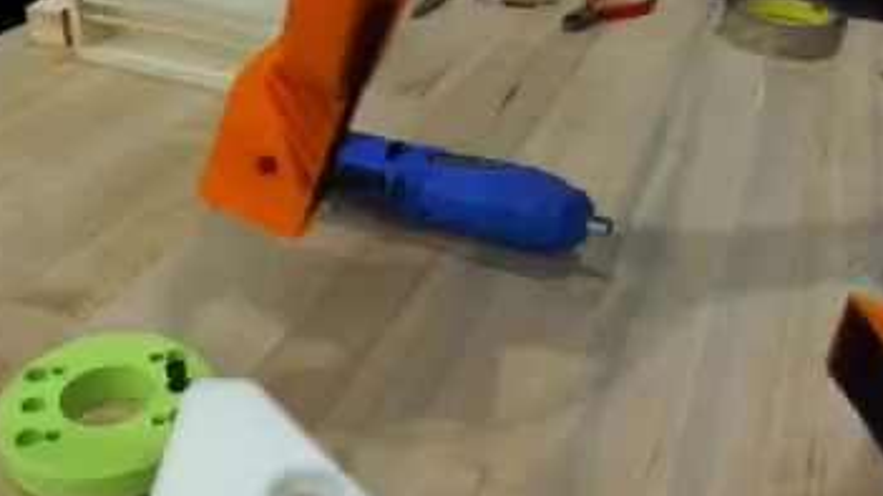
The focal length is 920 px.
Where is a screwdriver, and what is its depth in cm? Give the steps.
Position in the image: (489, 200)
Edge pixels: (464, 236), (480, 159)
Size in pixels = sqrt((480 - 464)^2 + (236 - 159)^2) = 79 px
Real size ≈ 4.3 cm
Distance from the camera = focal length * real size / size in pixels = 920 * 4.3 / 79 = 50.1 cm
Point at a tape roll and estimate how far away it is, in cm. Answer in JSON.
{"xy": [773, 23], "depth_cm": 78.7}
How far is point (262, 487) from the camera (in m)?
0.135
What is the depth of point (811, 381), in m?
0.435
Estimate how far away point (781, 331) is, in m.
0.467
